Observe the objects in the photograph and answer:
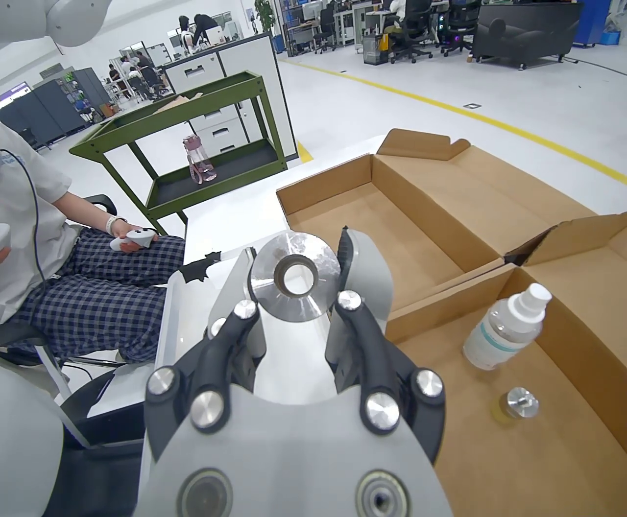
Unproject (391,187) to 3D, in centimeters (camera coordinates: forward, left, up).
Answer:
(44.3, -16.9, 11.9)

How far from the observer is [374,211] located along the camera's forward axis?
0.452 meters

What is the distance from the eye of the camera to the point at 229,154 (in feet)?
4.108

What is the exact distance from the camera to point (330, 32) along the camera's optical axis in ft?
15.121

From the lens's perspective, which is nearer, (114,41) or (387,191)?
(387,191)

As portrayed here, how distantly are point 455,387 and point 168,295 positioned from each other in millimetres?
368

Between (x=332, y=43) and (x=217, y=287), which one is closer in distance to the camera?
(x=217, y=287)

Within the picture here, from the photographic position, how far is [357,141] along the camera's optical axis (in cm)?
199.5

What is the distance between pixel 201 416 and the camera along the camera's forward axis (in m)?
0.055

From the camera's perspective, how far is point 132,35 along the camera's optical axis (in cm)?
422.4

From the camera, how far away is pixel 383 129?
2.037 metres

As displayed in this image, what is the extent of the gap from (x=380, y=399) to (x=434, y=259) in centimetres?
34.3

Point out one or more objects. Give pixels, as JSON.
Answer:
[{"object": "metal disc", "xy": [295, 276]}]

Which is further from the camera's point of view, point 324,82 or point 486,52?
point 324,82

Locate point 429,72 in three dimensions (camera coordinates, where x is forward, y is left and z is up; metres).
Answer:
(2.853, -1.646, 2.281)

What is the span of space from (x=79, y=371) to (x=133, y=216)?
1.689m

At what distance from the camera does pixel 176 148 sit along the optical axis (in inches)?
113.63

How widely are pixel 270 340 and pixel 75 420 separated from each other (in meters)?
0.650
